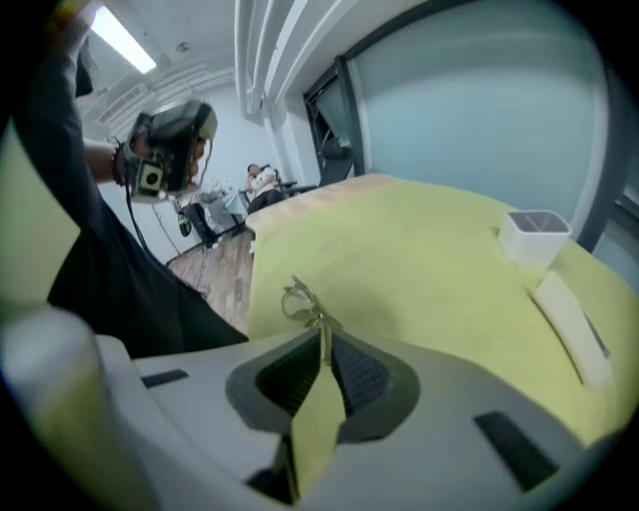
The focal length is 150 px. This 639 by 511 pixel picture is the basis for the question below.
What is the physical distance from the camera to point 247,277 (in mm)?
1436

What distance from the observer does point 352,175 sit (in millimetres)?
1417

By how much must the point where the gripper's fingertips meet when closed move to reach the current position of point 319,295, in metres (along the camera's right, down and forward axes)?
(-0.001, 0.010, 0.113)

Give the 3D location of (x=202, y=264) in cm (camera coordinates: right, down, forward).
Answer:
(-180.3, 16.4, 185.8)

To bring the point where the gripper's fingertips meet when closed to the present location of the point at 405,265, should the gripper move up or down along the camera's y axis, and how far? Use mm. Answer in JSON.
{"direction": "up", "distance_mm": 33}

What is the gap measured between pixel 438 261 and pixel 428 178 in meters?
0.980

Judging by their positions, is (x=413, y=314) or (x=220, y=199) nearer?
(x=413, y=314)

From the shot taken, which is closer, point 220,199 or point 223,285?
point 223,285

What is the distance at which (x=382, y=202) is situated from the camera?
0.458 metres

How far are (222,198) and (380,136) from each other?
2.434 meters

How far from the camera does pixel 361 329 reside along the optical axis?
166mm

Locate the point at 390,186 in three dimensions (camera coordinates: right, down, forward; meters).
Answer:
(0.286, -0.292, 0.584)

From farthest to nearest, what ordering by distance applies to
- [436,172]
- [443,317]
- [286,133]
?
[286,133], [436,172], [443,317]

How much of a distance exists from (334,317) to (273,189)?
7.098ft

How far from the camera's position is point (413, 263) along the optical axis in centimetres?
23.0

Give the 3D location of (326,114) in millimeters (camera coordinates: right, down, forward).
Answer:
(33, -1802, 1523)

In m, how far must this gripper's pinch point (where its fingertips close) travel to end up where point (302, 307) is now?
0.107

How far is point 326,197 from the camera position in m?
0.609

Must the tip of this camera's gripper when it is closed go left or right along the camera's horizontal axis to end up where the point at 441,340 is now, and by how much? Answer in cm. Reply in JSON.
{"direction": "right", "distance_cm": 14.2}

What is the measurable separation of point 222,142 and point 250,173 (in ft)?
2.658

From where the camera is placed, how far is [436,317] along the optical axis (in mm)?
154

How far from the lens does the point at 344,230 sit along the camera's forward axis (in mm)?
359

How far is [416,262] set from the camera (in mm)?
230

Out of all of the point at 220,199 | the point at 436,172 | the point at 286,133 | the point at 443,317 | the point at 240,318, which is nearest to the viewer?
the point at 443,317

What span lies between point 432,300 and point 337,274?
147 mm

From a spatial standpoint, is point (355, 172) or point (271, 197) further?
point (271, 197)

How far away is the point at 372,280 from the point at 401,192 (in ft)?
1.487
